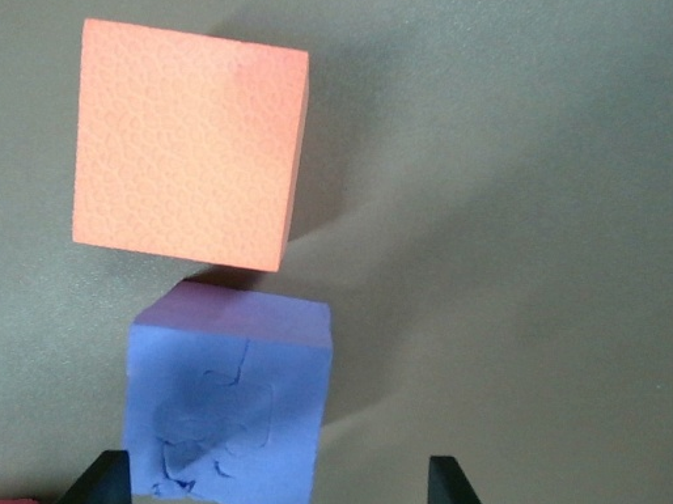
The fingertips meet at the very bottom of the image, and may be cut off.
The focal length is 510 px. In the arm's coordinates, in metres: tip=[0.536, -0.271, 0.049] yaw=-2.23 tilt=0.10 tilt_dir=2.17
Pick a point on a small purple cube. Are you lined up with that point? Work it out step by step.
Small purple cube: pixel (225, 415)
Spot straight below the gripper: (279, 481)
Offset right in the picture: about -0.016 m
Offset up in the picture: about 0.024 m
Picture right, in the arm's axes = (cos(yaw), sin(yaw)) = (cos(-2.23), sin(-2.23)) = (-0.612, -0.790)
Picture up, in the arm's axes = (-sin(yaw), cos(yaw)) = (0.790, -0.612)
Move = offset right * picture right + offset up * picture up = -0.016 * (-0.612, -0.790) + 0.024 * (0.790, -0.612) = (0.029, -0.002) m
Goal = tip + move = (0.536, -0.271) + (0.029, -0.002) = (0.565, -0.273) m
Distance to move = sqrt(0.029^2 + (-0.002)^2) = 0.029 m
Lined up (within 0.02 m)? 0.029 >= 0.02, so no
